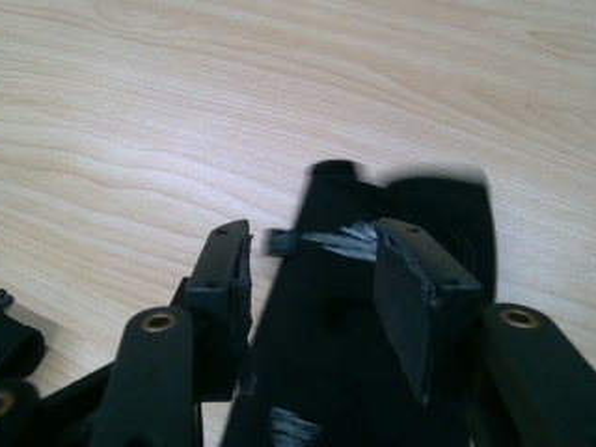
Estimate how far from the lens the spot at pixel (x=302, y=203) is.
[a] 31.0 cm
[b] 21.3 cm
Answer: b
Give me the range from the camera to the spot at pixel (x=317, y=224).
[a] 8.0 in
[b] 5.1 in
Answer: a
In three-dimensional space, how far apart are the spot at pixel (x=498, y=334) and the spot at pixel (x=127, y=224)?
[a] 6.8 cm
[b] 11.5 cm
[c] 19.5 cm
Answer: c
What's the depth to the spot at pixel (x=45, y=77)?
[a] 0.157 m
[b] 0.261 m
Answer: b
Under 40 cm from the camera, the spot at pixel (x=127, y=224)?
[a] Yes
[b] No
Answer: a
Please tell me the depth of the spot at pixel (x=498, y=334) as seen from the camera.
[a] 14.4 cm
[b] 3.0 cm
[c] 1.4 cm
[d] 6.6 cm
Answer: d
